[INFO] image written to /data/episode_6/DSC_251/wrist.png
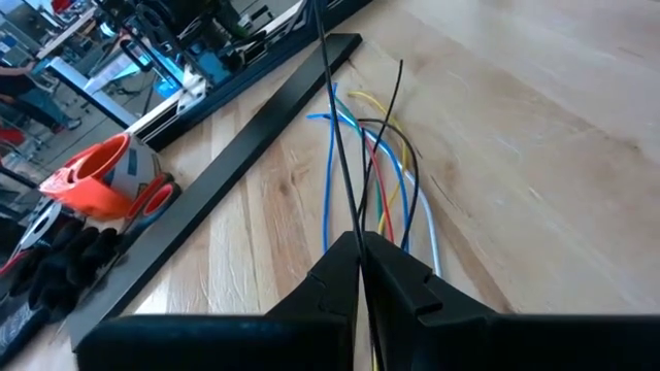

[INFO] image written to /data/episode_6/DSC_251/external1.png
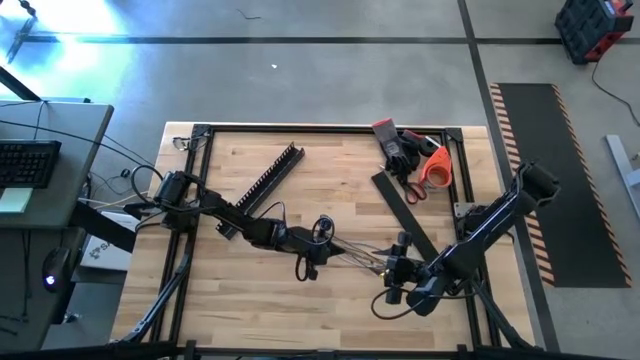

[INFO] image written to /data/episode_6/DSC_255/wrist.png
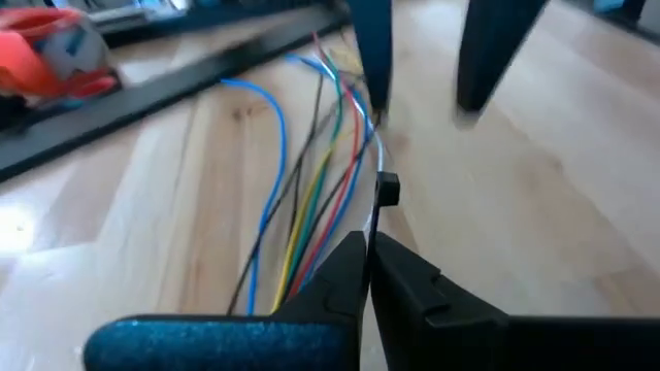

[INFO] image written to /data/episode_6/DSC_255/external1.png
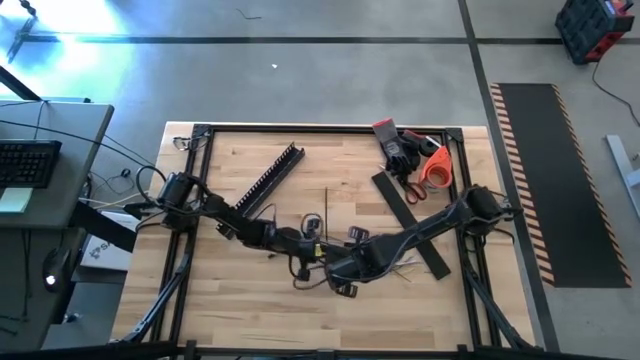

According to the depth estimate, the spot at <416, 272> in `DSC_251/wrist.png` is 7.4 cm from the camera.
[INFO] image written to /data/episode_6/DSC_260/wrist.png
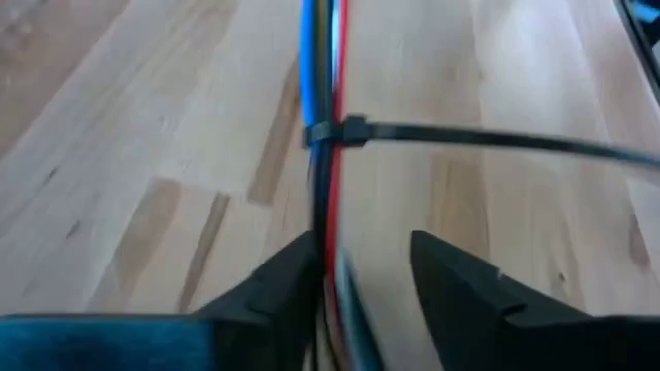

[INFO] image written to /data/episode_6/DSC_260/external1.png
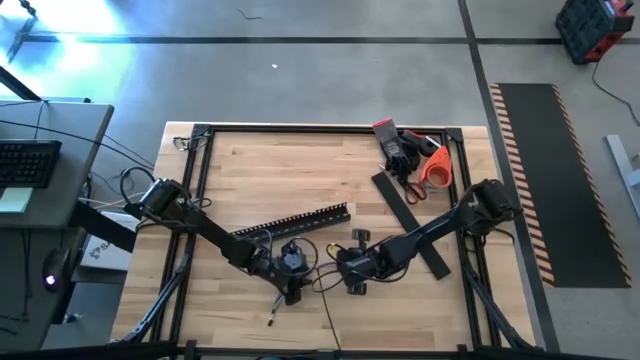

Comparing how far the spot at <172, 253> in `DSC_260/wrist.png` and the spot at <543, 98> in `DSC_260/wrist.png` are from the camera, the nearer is the spot at <172, 253> in `DSC_260/wrist.png`.
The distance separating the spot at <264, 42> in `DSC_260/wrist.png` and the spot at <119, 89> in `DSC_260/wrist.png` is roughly 6.7 cm.
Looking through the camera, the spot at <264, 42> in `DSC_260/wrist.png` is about 16.1 cm away.
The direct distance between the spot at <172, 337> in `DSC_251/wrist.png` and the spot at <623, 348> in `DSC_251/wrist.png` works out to 4.7 cm.
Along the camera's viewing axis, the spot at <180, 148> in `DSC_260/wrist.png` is 12.7 cm out.
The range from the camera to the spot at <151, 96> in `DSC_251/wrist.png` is 276.2 cm.
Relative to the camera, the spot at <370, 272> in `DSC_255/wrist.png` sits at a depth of 9.0 cm.
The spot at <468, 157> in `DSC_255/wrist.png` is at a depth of 20.2 cm.
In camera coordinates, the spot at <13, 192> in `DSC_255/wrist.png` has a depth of 23.8 cm.
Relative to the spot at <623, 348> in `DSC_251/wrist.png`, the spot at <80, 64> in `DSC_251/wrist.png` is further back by 236.9 cm.
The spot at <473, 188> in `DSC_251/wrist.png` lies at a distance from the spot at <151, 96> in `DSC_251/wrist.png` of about 312.1 cm.
